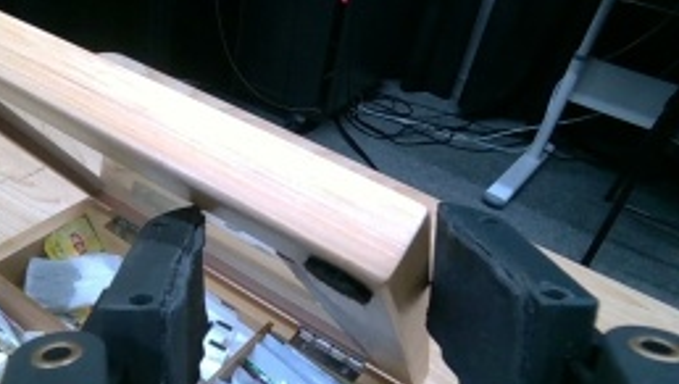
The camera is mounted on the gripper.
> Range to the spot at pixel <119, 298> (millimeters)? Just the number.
70
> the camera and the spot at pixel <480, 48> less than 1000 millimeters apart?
nope
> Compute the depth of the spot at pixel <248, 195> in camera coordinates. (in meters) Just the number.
0.088
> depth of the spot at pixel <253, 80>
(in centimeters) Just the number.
181.4
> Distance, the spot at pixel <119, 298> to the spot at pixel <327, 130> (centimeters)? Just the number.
199.2
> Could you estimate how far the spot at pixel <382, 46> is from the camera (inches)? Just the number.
84.2
